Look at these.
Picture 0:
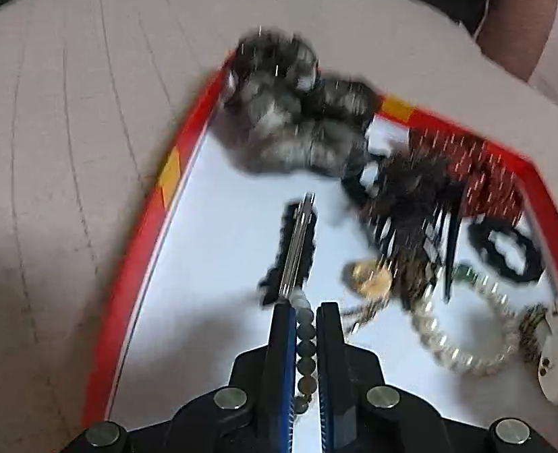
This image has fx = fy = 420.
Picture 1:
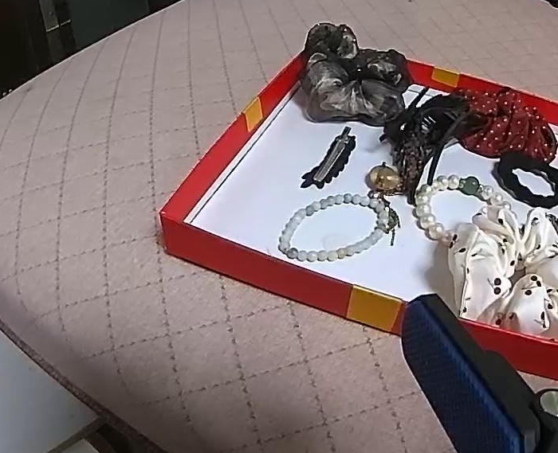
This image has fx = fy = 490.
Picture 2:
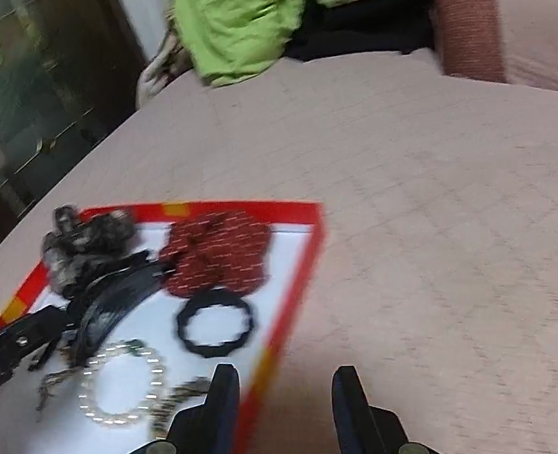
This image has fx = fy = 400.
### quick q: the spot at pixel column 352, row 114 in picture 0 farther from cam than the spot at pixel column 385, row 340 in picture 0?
Yes.

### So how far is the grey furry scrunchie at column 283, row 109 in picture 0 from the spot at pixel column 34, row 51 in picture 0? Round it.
About 21 centimetres.

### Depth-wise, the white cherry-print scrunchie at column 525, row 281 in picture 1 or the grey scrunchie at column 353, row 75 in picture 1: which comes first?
That would be the white cherry-print scrunchie.

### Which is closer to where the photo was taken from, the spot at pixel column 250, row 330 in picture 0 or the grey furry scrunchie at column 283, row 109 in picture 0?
It looks like the spot at pixel column 250, row 330 in picture 0 is nearer.

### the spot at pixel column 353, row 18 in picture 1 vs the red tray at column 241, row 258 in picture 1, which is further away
Probably the spot at pixel column 353, row 18 in picture 1.

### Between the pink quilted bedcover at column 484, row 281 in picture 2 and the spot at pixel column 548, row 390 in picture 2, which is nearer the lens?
Closer: the spot at pixel column 548, row 390 in picture 2

